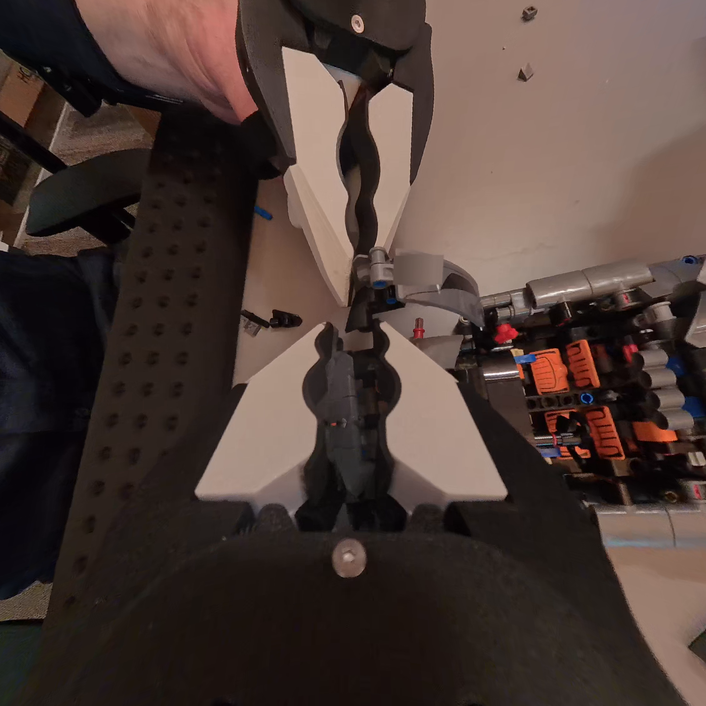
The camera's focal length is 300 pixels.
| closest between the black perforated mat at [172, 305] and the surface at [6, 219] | black perforated mat at [172, 305] |
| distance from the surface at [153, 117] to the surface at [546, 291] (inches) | 28.9 |
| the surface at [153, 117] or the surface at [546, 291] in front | surface at [546, 291] |
